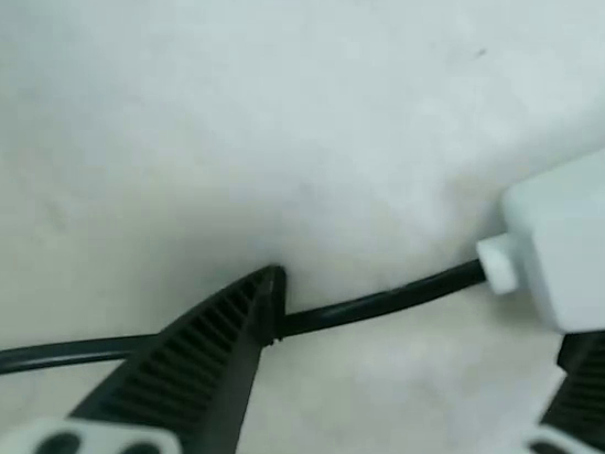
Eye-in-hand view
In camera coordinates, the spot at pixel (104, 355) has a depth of 13.5 cm.
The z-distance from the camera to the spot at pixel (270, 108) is 10.9 cm.
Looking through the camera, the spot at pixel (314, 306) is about 12.6 cm away.
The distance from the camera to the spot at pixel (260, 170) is 11.4 cm.
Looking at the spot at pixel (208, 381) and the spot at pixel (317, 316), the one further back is the spot at pixel (317, 316).
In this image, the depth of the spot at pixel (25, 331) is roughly 13.9 cm.
